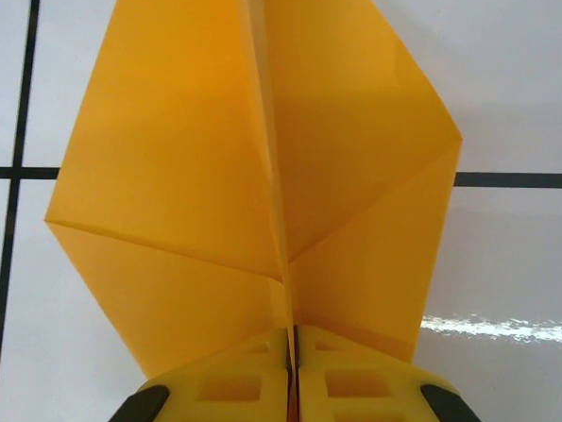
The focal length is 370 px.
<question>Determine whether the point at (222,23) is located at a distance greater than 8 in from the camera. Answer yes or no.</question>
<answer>No.</answer>
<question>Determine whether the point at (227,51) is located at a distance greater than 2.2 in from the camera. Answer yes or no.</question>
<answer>Yes.</answer>
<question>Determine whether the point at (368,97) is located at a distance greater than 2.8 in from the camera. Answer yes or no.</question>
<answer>Yes.</answer>
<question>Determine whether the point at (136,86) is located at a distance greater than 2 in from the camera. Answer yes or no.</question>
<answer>Yes.</answer>
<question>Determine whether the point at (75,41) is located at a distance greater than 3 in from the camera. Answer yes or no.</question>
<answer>Yes.</answer>
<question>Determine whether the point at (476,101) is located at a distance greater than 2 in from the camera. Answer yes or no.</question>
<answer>Yes.</answer>
